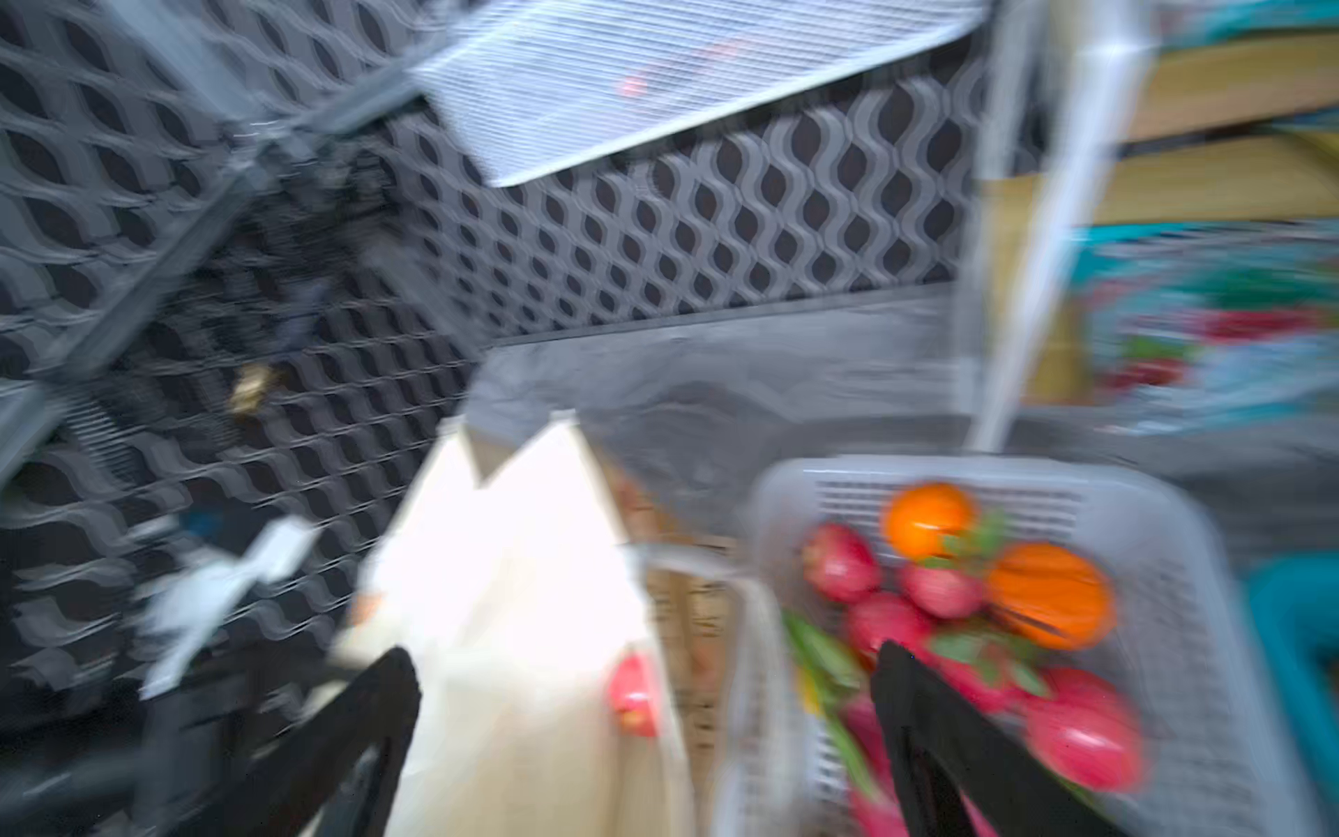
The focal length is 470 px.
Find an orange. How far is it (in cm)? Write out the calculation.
Pixel: (932, 510)
Opposite edges: (894, 551), (957, 487)
Size in the image = √((957 − 894)² + (551 − 487)²) = 90 px
Real size ≈ 6.0 cm
Distance from the camera = focal length × real size / size in the image = 470 × 6.0 / 90 = 31.3 cm
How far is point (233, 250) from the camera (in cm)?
59.0
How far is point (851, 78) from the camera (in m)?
0.434
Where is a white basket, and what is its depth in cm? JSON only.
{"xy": [1178, 652], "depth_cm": 26.6}
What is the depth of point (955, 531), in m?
0.308
